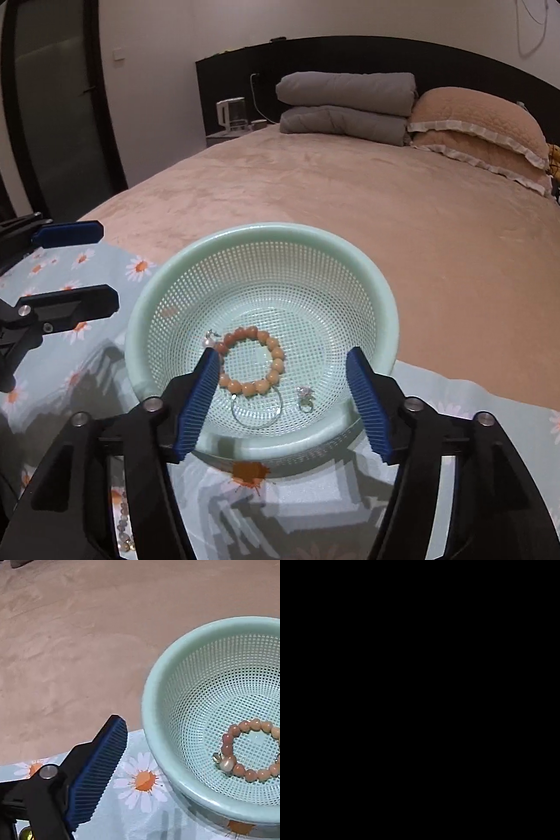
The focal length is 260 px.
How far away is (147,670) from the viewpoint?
35.5cm

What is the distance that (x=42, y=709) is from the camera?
354 mm

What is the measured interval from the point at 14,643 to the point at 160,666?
400 millimetres

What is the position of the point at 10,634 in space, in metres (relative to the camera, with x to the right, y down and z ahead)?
(-0.302, -0.125, 0.538)

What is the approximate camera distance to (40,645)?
46.9 cm

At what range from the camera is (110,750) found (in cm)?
11.1

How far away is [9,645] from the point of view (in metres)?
0.507

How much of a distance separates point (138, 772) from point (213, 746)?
0.257 feet

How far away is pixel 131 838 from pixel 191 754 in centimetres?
10.1

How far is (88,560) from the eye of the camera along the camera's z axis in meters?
0.773

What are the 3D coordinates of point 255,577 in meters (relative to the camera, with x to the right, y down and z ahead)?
(0.241, -0.261, 0.483)

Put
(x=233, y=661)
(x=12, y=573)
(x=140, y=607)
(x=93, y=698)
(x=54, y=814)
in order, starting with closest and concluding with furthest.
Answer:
(x=54, y=814), (x=233, y=661), (x=93, y=698), (x=140, y=607), (x=12, y=573)

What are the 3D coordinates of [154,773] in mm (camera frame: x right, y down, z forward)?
(11, 71, 249)

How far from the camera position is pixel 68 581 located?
66.6 cm

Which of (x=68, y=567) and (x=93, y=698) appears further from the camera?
(x=68, y=567)

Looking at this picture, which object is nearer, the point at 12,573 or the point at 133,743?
the point at 133,743

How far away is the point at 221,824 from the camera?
20.9cm

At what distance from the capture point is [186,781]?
170 mm

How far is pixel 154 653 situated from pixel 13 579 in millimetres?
790

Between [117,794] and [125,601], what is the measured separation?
15.16 inches

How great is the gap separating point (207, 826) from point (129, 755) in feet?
0.337

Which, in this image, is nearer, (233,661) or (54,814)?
(54,814)

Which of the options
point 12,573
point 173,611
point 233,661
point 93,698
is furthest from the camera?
point 12,573
